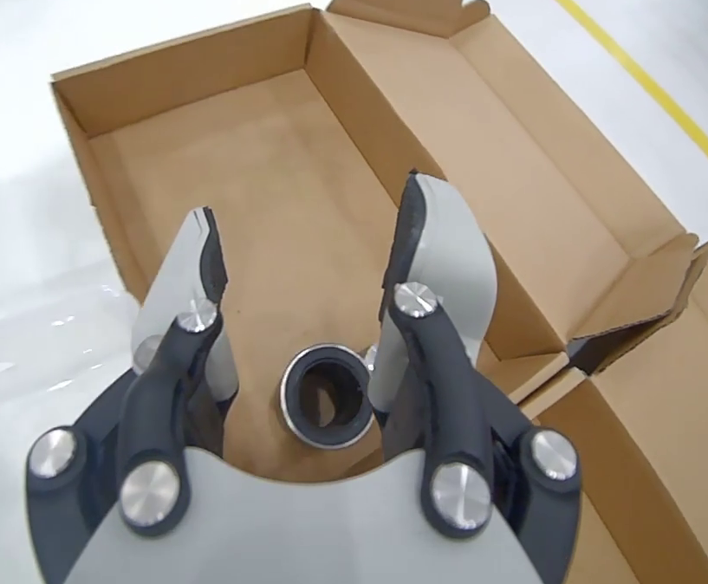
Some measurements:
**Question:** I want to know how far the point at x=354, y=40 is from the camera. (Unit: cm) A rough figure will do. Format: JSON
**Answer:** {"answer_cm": 31}

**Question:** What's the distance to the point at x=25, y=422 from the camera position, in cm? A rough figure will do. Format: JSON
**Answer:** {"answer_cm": 25}

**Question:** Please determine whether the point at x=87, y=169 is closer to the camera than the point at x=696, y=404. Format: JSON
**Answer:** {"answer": true}

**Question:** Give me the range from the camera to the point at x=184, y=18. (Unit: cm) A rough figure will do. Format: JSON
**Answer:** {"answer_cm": 35}

